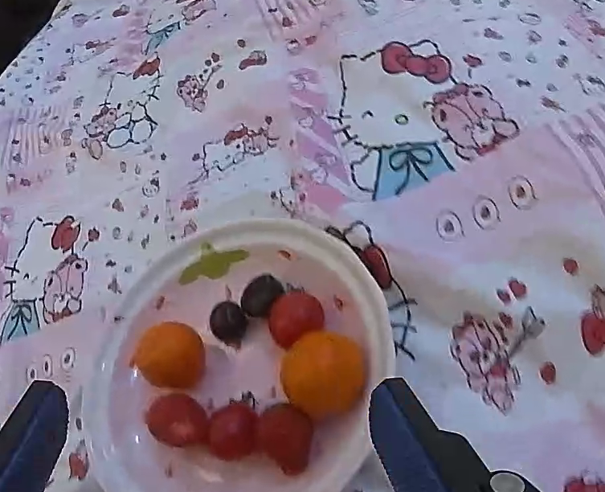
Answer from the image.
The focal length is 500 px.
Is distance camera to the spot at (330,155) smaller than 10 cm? Nope.
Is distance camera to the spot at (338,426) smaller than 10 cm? Nope.
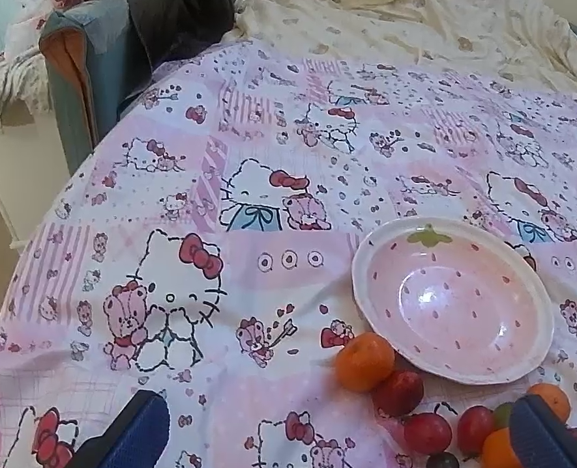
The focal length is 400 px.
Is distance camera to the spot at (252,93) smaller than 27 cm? Nope.
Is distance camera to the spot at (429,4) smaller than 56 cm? Nope.
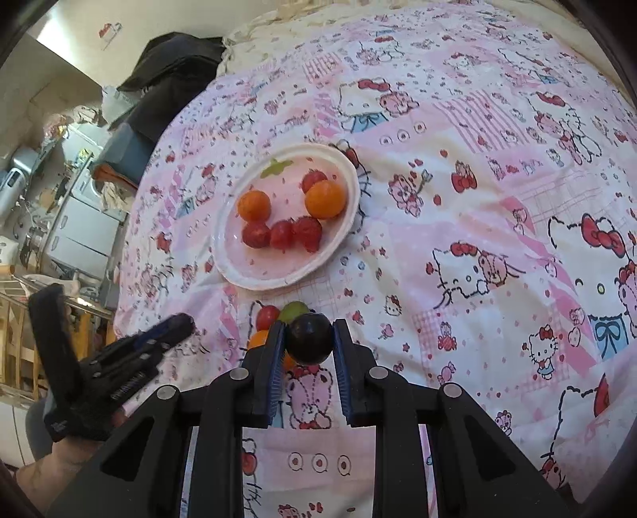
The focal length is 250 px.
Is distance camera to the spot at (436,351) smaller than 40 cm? Yep.
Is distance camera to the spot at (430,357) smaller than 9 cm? Nope.
